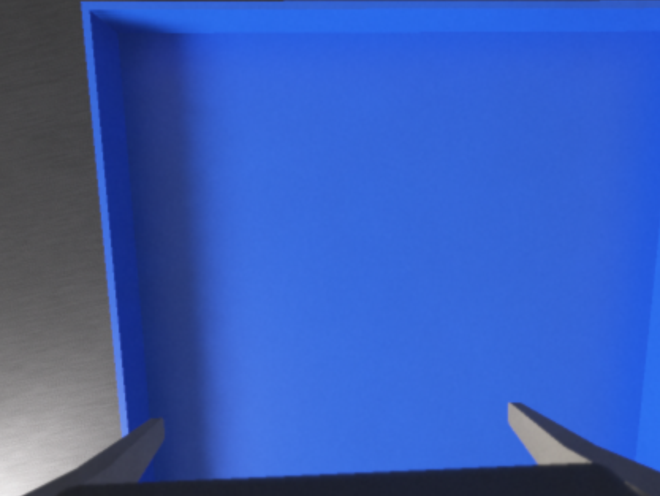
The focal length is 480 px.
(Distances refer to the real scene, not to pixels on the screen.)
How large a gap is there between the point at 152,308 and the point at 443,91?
0.202m

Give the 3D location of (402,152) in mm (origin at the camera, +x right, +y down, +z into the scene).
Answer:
(40, -51, 271)

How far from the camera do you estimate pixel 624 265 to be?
27.7cm

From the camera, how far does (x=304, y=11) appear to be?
23.8cm

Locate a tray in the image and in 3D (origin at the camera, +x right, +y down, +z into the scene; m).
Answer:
(402, 225), at (0.041, -0.012, 0.274)

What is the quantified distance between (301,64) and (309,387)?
0.180 m

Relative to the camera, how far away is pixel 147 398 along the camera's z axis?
0.281 meters

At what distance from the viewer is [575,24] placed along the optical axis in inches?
10.08

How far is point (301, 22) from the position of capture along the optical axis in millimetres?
252

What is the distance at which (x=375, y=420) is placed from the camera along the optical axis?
0.932 ft

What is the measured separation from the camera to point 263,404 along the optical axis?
0.283 metres

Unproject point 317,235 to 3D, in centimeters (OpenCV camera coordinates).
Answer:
(-0.7, -0.6, 27.4)

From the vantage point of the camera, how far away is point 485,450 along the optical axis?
0.939ft
